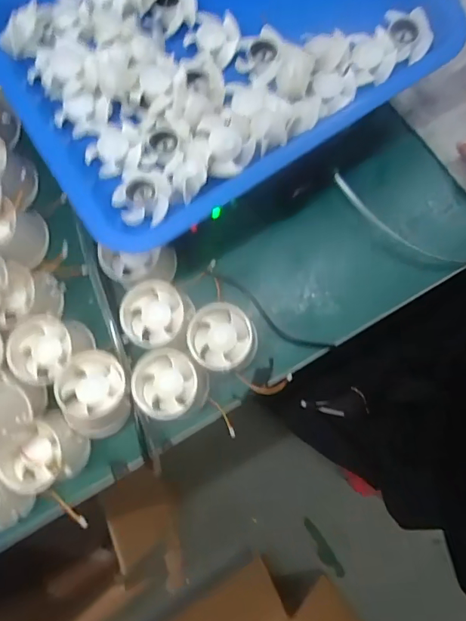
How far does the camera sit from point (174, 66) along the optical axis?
36.3 centimetres

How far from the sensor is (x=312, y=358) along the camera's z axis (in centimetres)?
41.2

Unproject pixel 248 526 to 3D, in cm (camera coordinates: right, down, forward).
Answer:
(3.7, 49.3, 109.3)

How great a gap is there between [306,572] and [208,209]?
979mm

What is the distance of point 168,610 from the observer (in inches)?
39.55

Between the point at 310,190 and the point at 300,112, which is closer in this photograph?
the point at 300,112

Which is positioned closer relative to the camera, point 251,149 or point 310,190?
point 251,149

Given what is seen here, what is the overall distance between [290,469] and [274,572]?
0.218 metres

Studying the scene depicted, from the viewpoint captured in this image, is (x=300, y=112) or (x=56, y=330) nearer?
(x=300, y=112)

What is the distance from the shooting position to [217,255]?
43.7cm

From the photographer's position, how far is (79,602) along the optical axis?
1059 mm

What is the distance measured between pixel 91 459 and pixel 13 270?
0.171 meters

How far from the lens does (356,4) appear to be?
1.662ft

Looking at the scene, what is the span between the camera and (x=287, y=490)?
112.2 cm

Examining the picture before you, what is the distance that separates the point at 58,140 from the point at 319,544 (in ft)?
3.353

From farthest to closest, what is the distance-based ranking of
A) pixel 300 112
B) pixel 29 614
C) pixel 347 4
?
pixel 29 614
pixel 347 4
pixel 300 112

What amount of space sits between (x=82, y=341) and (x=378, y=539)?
893 millimetres

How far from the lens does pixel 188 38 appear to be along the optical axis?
382 mm

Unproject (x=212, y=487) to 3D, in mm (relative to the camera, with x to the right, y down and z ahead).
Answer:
(-45, 415, 1123)

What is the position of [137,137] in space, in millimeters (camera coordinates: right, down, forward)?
(-75, -138, 376)

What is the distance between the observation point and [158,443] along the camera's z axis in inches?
16.25

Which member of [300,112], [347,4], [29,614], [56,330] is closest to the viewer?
[300,112]

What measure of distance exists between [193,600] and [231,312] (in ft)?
2.875
